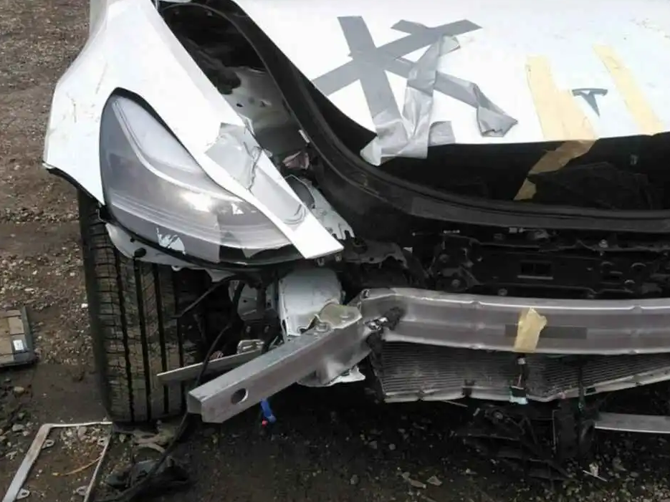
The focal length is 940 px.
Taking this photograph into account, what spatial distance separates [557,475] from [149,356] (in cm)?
112

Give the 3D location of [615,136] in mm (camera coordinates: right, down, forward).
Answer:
(647, -265, 2138)

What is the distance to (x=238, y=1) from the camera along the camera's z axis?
251 centimetres

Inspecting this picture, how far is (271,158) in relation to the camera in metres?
2.24

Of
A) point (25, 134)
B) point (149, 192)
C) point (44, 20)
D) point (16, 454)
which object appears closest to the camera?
point (149, 192)

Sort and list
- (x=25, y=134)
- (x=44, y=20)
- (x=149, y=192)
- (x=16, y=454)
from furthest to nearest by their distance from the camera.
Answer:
(x=44, y=20) > (x=25, y=134) > (x=16, y=454) > (x=149, y=192)

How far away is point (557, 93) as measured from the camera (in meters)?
2.23

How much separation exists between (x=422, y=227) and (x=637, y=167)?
60cm

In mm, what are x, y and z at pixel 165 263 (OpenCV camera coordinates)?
(-380, 26, 2139)

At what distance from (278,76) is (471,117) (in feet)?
1.63

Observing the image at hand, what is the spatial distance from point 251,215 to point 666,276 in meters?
0.99

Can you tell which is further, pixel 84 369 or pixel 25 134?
pixel 25 134

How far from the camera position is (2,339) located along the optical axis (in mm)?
2999

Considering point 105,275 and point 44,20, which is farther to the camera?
point 44,20

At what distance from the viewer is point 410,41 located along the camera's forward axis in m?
2.39

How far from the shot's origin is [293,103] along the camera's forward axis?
2256mm

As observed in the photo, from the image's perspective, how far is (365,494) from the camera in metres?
2.50

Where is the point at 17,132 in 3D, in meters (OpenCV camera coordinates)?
(-1.54, -0.58, 4.58)

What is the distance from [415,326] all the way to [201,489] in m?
0.79

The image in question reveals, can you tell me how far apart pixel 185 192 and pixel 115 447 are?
2.92ft

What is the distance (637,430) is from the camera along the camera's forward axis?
7.88ft

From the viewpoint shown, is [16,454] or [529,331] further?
[16,454]

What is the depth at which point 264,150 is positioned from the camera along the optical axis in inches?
87.4
